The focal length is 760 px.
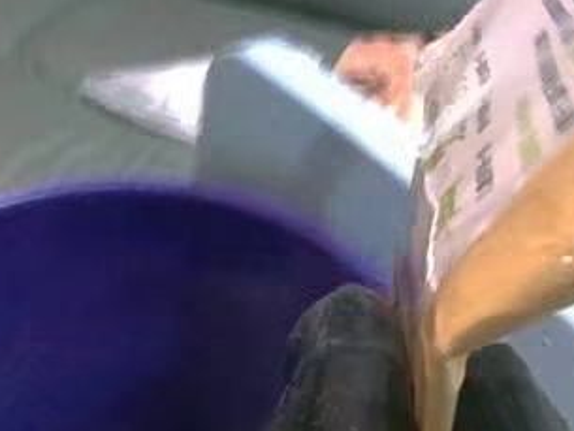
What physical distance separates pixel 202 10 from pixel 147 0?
0.062 meters

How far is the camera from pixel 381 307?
8.0 centimetres

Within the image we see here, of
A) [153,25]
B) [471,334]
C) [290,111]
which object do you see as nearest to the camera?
[471,334]

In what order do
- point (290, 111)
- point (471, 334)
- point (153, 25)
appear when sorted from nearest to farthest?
point (471, 334) → point (290, 111) → point (153, 25)

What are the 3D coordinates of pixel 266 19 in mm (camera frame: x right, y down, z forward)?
(-23, -224, 903)

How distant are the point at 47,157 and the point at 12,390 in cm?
27.8

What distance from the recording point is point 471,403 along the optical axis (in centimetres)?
6.7

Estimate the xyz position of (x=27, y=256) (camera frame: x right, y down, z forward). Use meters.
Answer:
(-0.133, 0.022, 0.401)

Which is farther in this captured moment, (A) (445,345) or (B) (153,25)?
(B) (153,25)

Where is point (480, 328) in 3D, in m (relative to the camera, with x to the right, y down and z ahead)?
(0.016, 0.009, 0.060)

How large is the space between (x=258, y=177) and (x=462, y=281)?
393mm

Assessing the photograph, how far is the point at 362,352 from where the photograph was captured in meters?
0.070

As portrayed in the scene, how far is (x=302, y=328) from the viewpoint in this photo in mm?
78

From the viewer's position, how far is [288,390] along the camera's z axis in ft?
0.229

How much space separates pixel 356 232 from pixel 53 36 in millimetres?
541

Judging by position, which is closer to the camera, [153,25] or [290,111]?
[290,111]

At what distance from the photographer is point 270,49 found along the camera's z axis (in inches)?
17.24

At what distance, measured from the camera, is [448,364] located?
0.204 ft

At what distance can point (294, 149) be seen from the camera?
0.423 meters

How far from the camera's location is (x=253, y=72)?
0.433 m

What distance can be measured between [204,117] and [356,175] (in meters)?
0.127
